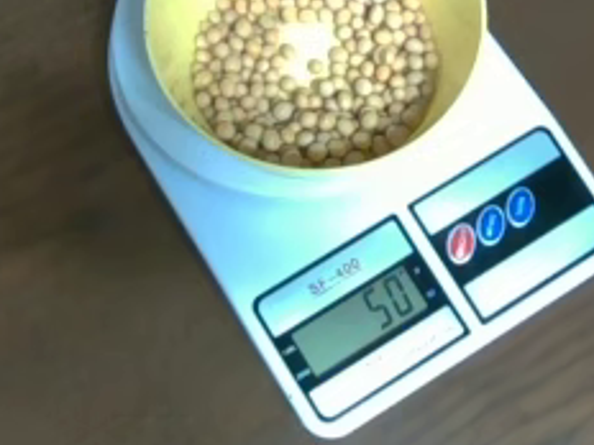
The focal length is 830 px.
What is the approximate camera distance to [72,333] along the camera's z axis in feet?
1.115

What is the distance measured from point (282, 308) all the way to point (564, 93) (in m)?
0.160

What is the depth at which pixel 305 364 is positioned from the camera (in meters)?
0.319

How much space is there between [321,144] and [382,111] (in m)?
0.026

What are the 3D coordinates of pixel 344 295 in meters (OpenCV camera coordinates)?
(0.018, 0.028, 0.324)

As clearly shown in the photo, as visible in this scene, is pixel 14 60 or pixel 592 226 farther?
pixel 14 60

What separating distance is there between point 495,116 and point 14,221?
20.7 cm

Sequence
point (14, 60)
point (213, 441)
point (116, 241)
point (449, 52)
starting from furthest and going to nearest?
point (14, 60), point (116, 241), point (213, 441), point (449, 52)

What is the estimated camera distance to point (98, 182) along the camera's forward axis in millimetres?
358

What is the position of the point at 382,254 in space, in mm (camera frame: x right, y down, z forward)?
(33, 12, 328)

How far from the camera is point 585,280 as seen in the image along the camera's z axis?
13.58 inches

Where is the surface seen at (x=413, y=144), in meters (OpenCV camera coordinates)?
(0.039, -0.026, 0.282)

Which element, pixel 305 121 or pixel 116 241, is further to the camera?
pixel 116 241

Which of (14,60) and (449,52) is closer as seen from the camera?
(449,52)

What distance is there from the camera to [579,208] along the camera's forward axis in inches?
13.22

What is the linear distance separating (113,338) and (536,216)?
0.583ft

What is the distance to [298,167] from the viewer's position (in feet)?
0.937

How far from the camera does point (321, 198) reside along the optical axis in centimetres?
33.0

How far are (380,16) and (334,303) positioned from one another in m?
0.113

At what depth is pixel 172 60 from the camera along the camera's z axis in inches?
11.89

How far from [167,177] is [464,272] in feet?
0.407

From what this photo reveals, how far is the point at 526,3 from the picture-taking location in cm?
38.1

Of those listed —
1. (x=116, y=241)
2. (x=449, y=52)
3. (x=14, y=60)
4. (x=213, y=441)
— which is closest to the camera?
(x=449, y=52)
